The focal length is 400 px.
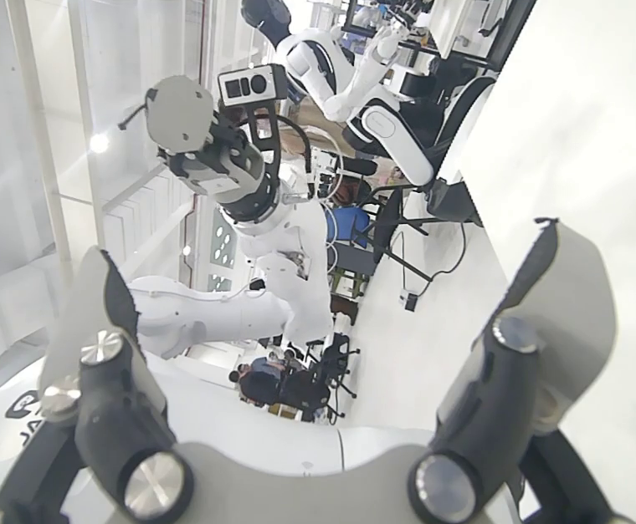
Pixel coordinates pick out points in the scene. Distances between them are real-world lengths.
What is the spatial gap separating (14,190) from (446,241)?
12.948ft

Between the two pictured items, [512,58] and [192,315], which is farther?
[192,315]

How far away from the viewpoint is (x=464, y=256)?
7.688 ft

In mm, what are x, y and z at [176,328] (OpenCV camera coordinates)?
(-233, 107, 637)

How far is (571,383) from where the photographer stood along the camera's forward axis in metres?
0.077

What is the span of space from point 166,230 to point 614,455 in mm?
5534

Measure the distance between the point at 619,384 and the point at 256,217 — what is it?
0.989ft

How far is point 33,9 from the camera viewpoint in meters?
2.841

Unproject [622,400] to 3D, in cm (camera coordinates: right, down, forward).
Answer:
(17.9, 8.0, 22.9)

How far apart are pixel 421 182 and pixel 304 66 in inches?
33.44

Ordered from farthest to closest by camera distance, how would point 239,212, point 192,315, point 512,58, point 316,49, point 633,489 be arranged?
point 316,49 > point 192,315 > point 512,58 > point 239,212 > point 633,489

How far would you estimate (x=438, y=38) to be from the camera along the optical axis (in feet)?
4.942

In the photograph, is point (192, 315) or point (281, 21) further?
point (281, 21)

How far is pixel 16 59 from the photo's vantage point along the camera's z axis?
2996 millimetres

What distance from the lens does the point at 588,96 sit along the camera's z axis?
33.0 centimetres

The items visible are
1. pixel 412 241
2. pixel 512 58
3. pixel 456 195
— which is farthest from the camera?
pixel 412 241

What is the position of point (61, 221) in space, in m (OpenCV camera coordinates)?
(-2.772, -0.461, 3.999)

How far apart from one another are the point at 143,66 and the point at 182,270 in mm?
2960

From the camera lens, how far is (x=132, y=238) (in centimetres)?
476.4

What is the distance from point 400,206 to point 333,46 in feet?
4.425

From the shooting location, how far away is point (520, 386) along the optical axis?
7.1 cm

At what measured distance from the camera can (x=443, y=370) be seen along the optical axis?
2.250 m

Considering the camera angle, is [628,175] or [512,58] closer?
[628,175]
